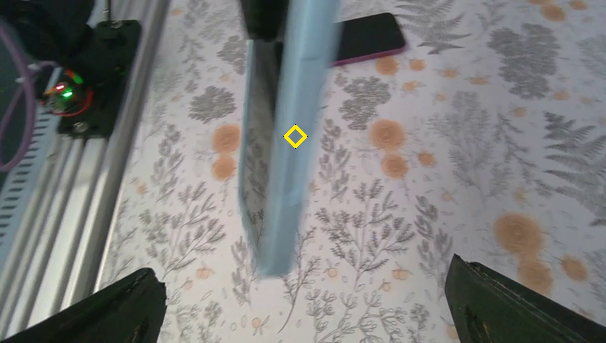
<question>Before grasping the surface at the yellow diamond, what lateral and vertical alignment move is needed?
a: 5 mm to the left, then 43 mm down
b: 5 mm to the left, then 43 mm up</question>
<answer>b</answer>
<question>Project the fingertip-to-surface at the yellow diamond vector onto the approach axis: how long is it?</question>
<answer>14 mm</answer>
